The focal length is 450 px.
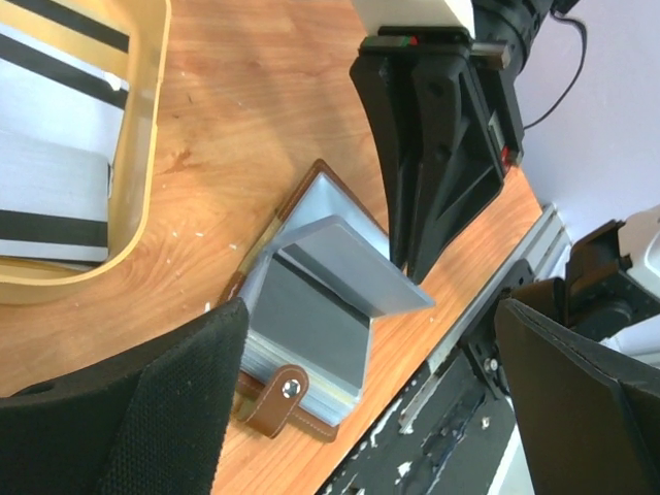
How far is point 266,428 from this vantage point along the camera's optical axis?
0.232 m

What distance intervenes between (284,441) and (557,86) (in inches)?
24.05

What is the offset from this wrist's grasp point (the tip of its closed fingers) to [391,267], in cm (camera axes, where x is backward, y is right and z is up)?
(-10.8, 2.1, 0.8)

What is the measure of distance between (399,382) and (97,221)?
225 mm

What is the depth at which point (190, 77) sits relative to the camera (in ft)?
0.959

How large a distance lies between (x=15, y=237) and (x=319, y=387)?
15.8cm

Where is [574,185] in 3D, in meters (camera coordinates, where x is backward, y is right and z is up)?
(-0.656, 0.381, 0.097)

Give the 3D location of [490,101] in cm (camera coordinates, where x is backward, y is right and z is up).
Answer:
(-22.6, 8.4, 7.6)

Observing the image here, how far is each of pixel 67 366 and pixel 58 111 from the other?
118 millimetres

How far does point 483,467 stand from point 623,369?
0.322m

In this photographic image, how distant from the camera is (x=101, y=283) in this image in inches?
8.64

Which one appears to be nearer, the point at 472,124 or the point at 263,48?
the point at 472,124

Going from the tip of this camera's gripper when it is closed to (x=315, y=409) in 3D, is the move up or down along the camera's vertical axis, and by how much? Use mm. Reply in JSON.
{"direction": "down", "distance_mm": 72}

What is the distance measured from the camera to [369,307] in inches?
11.48

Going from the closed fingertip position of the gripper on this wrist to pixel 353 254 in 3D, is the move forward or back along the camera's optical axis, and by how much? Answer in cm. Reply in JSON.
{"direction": "forward", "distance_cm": 10.7}

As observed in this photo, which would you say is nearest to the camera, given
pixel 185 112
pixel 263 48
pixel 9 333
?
pixel 9 333

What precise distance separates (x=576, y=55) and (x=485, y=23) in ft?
1.551

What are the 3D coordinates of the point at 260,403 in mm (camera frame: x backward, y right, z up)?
(-229, -35, -79)

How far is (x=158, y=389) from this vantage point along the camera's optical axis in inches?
3.53

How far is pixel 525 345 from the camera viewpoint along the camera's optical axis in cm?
11.4

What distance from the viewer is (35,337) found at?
19.6 centimetres

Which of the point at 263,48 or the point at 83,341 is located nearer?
the point at 83,341

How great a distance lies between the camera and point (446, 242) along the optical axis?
26.0 centimetres

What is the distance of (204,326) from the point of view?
0.117 m

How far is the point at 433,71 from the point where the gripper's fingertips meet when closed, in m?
0.111

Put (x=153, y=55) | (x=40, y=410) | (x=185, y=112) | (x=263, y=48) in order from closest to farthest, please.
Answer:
(x=40, y=410)
(x=153, y=55)
(x=185, y=112)
(x=263, y=48)

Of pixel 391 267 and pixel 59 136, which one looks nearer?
pixel 59 136
